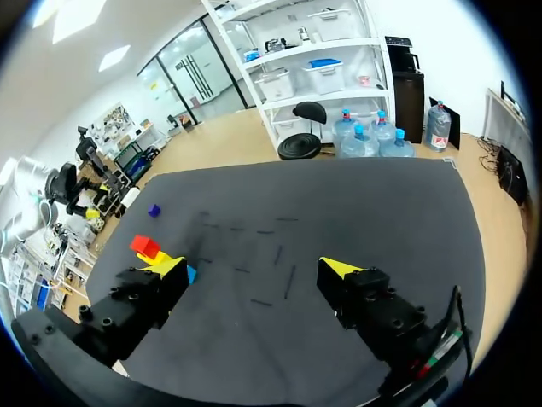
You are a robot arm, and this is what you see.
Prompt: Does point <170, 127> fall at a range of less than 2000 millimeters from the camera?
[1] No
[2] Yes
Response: [1] No

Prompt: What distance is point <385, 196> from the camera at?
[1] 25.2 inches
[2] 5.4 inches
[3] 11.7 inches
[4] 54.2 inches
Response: [3] 11.7 inches

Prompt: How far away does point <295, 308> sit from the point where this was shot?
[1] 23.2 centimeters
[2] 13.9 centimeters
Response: [1] 23.2 centimeters

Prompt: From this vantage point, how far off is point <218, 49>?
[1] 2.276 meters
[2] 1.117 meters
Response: [1] 2.276 meters

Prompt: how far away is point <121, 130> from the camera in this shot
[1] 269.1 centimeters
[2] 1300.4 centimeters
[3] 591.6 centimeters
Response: [1] 269.1 centimeters

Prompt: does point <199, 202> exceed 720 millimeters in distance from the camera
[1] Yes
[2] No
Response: [2] No

